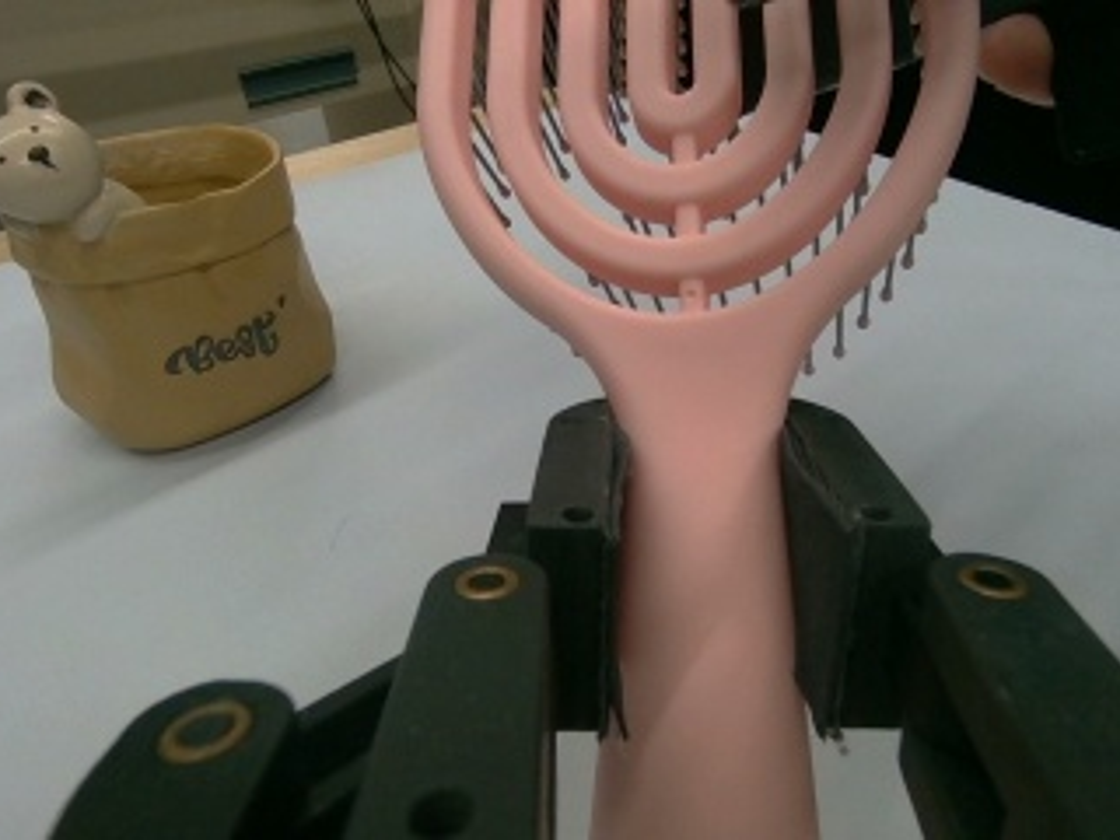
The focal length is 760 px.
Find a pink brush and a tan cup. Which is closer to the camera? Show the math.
Pink brush: at (698, 582), depth ≈ 8.5 cm
Tan cup: at (183, 302), depth ≈ 21.4 cm
Depths: 8.5 < 21.4
Answer: pink brush
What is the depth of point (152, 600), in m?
0.197
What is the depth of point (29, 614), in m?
0.193
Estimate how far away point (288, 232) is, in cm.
23.5
